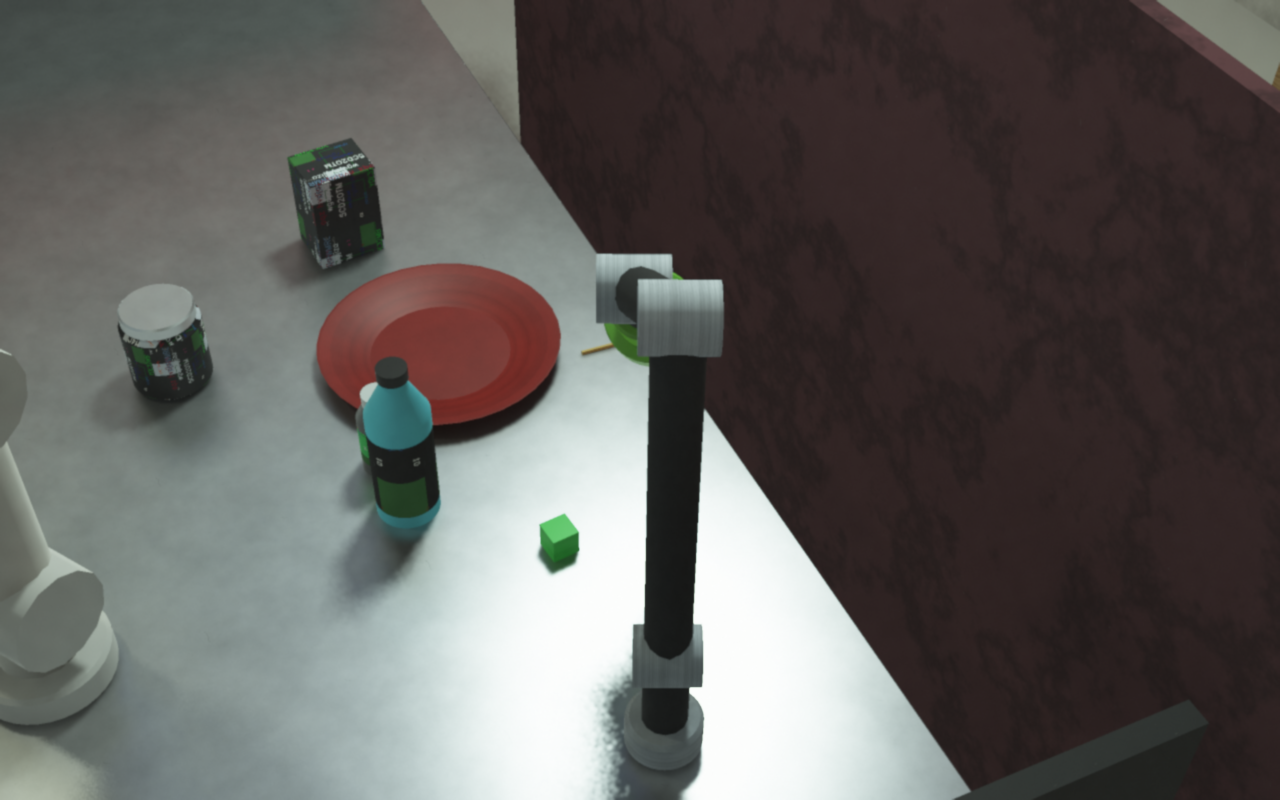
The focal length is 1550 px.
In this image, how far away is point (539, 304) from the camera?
1737mm

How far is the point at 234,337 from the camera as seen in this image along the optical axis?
1719 mm

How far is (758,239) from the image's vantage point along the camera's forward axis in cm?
200.3

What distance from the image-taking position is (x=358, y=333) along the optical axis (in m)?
1.713

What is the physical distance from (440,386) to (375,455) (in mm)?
215

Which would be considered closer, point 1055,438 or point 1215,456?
point 1215,456

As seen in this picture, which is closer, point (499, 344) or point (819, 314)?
point (499, 344)

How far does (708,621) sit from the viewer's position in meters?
1.442

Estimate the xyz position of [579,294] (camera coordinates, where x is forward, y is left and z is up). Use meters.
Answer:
(1.782, 0.070, 0.122)

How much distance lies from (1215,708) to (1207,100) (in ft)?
1.803

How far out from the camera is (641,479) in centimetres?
157.2

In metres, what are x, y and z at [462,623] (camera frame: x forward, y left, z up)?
(1.436, 0.165, -0.207)

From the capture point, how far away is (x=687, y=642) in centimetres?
123.8

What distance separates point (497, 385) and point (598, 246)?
0.988 m

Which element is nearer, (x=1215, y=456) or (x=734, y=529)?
(x=1215, y=456)

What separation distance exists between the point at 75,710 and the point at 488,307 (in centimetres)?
63.6

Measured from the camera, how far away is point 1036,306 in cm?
146.1
